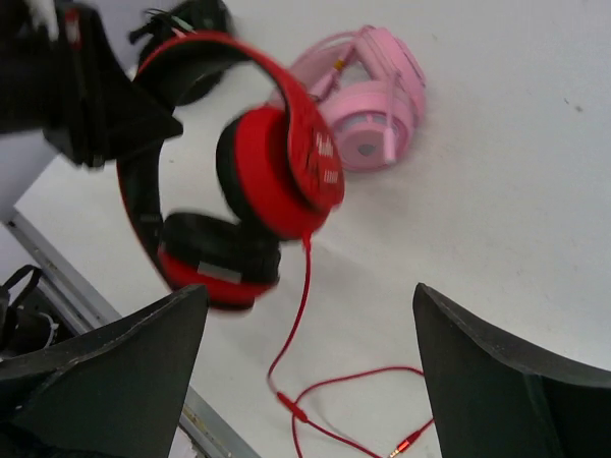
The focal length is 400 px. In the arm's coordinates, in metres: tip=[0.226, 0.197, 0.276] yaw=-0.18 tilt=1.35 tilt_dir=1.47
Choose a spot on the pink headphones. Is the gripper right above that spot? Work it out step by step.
Pink headphones: pixel (374, 114)
Spot straight below the gripper: (409, 384)
Gap right in the image ≈ 0.000 m
Gap up in the image ≈ 0.244 m
Image right, in the arm's axes = (cos(yaw), sin(yaw)) = (cos(-0.18), sin(-0.18)) = (0.984, -0.179)
Image up, in the arm's axes = (-sin(yaw), cos(yaw)) = (0.179, 0.984)
Move = gap right * image right + gap up * image up = 0.000 * (0.984, -0.179) + 0.244 * (0.179, 0.984) = (0.044, 0.240) m
Goal = tip + move = (0.226, 0.197) + (0.044, 0.240) = (0.270, 0.437) m
Length of the move = sqrt(0.044^2 + 0.240^2) = 0.244 m
Lined up (within 0.02 m)? 0.244 >= 0.02, so no
